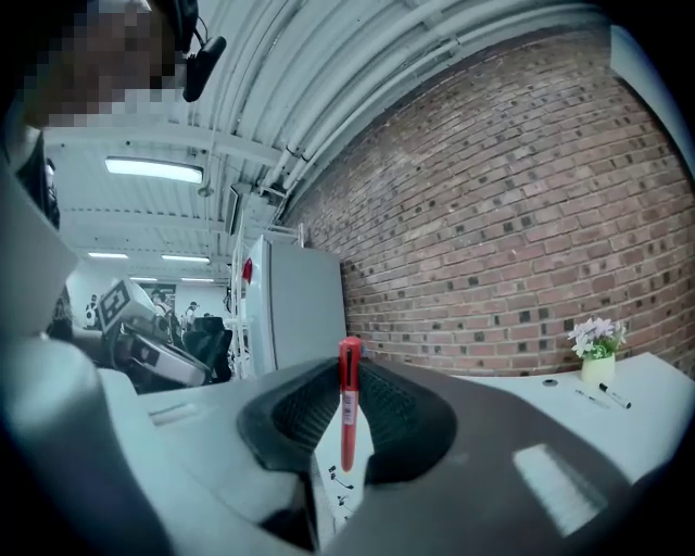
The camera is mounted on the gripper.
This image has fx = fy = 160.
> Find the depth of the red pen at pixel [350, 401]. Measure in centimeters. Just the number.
9.7
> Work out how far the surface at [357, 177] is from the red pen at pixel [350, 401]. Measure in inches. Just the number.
54.8
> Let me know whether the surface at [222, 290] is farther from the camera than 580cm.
nope
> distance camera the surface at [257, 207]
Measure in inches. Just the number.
82.5
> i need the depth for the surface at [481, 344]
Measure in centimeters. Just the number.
54.4
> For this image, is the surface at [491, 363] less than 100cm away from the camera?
yep
